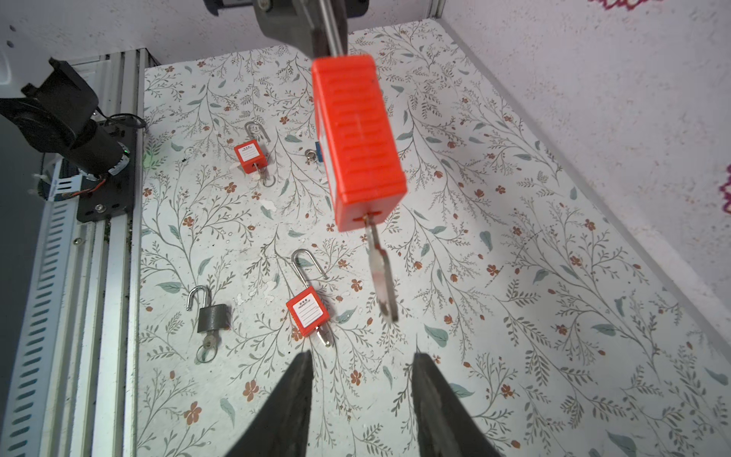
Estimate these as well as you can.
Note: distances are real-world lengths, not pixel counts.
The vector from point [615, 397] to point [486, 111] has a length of 46.9 centimeters.
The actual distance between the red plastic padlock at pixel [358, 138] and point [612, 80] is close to 55.9 centimeters.
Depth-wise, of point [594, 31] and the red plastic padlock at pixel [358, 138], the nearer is the red plastic padlock at pixel [358, 138].
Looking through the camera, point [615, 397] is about 31.1 centimeters away.
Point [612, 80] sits 41.1 centimeters from the camera.
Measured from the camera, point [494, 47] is 59.1 centimeters away.
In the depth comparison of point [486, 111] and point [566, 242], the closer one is point [566, 242].
